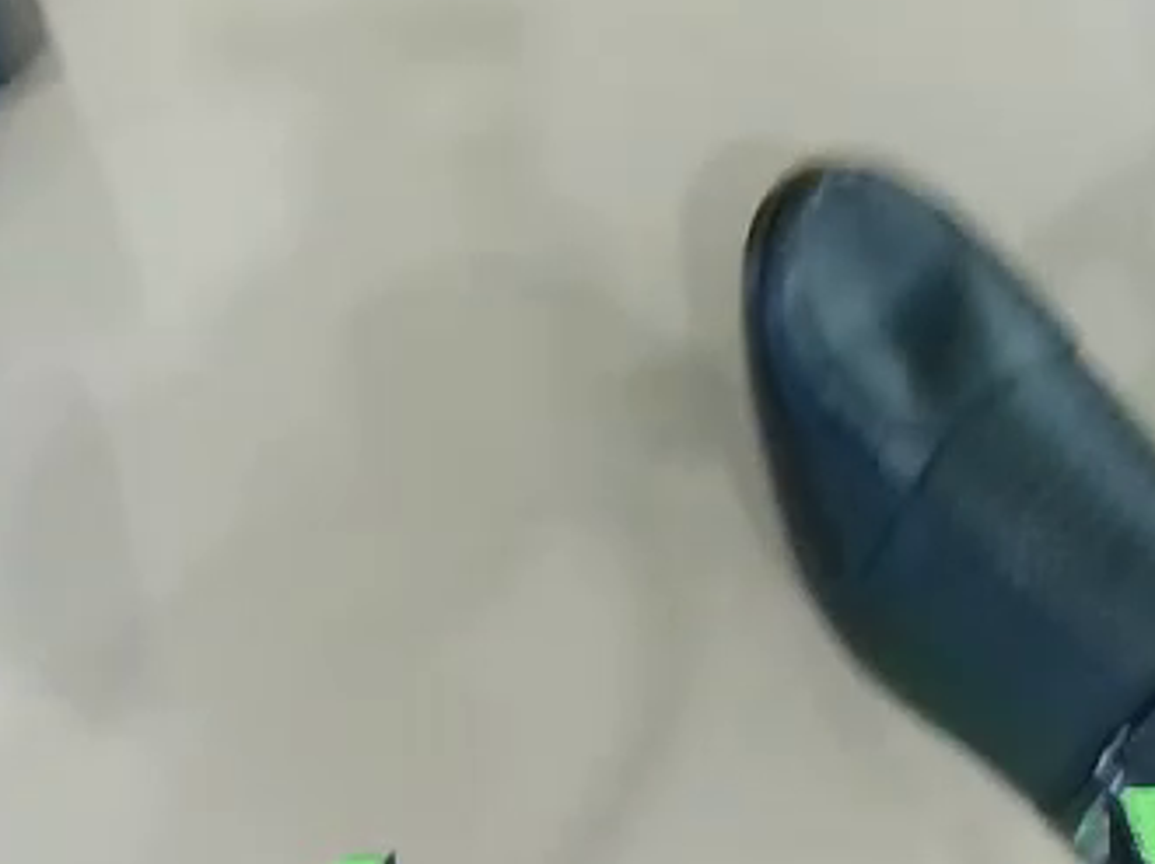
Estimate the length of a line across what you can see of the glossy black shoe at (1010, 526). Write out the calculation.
Physical size ≈ 9.1 cm
Endpoints: (859, 660), (1130, 421)
Size in pixels = √((1130 − 859)² + (660 − 421)²) = 361 px
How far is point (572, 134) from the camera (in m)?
0.337
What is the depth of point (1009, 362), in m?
0.301
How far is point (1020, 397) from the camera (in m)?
0.297
